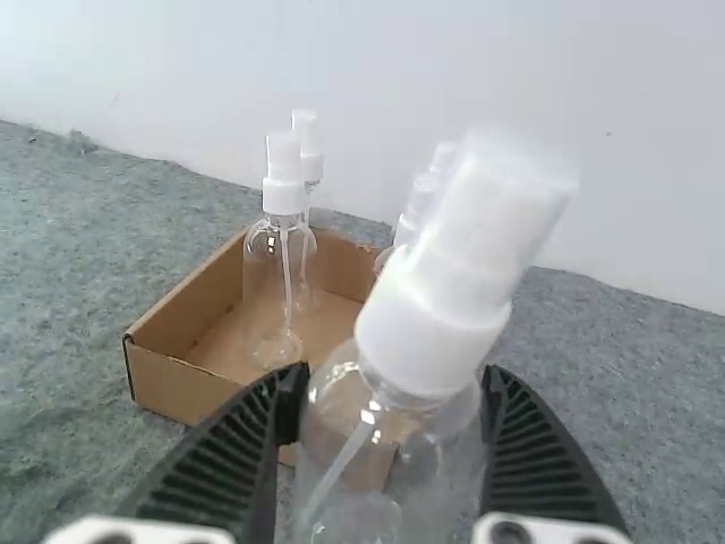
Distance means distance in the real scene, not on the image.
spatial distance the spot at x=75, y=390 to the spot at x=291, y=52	307 mm
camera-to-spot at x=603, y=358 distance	365 mm
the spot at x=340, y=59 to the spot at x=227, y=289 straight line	214 mm
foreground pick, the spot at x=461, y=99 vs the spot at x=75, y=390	the spot at x=75, y=390
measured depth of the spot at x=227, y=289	351 mm
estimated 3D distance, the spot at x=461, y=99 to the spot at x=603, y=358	225 mm
